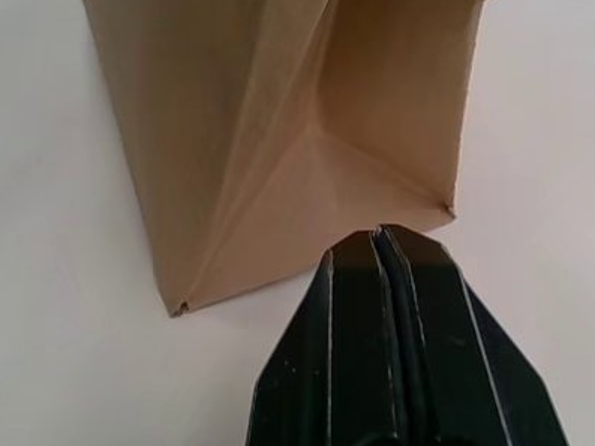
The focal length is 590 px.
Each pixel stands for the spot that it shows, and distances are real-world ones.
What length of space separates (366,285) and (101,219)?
153mm

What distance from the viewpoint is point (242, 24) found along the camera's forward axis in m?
0.11

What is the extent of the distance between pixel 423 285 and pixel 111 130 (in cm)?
18.9

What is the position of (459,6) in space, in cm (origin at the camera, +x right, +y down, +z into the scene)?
(4.1, -5.5, 14.5)

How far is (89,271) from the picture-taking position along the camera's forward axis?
0.20m

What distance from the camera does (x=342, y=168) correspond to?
19.9 centimetres

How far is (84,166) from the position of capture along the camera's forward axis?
222 mm

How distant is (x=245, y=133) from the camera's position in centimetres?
12.3

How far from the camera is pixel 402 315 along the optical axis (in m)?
0.07

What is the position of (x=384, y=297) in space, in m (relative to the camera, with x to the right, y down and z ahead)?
(0.011, 0.009, 0.072)

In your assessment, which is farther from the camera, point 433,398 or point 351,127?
point 351,127

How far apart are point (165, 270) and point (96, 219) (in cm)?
4.2

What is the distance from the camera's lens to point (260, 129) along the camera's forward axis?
12.2cm

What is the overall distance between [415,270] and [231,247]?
0.356 feet

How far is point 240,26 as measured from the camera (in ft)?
0.38

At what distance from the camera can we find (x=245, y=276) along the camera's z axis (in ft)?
0.58

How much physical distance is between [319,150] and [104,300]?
8.4 centimetres

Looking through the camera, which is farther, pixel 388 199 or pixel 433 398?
pixel 388 199

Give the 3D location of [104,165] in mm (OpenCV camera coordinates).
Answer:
(-71, -21, 222)
